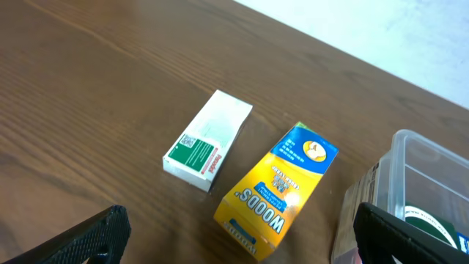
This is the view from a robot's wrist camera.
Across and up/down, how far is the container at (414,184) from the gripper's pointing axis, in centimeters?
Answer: right 18.3 cm; down 8.2 cm
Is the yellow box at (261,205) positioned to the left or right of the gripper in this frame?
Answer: right
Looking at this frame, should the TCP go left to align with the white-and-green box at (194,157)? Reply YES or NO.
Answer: YES
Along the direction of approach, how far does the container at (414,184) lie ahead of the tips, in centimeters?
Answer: about 12.3 cm
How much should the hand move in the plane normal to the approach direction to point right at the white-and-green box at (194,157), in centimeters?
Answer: left 4.0 cm; down 5.1 cm
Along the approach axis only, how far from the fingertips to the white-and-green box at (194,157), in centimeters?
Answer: about 12.6 cm
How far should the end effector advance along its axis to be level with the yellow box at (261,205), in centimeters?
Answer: about 8.0 cm
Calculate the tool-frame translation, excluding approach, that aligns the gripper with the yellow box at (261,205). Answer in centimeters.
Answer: right 2.1 cm; down 7.0 cm
